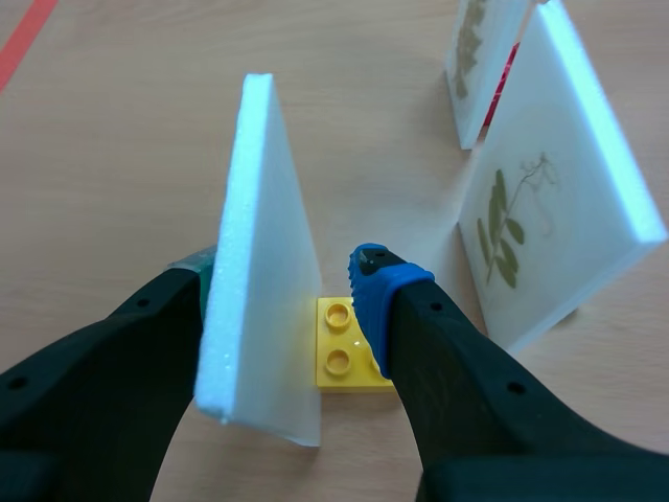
the spot at (625, 344) camera depth:
15.9 centimeters
the spot at (117, 263) z distance from camera:
19.5 centimeters
the spot at (302, 472) z-depth:
15.1 centimeters
farther object (the spot at (593, 470) | the spot at (212, 128)):
the spot at (212, 128)
straight-line distance the spot at (302, 472) to the spot at (593, 470):
13.2 centimeters
distance from camera to the spot at (120, 435):
6.6 centimeters
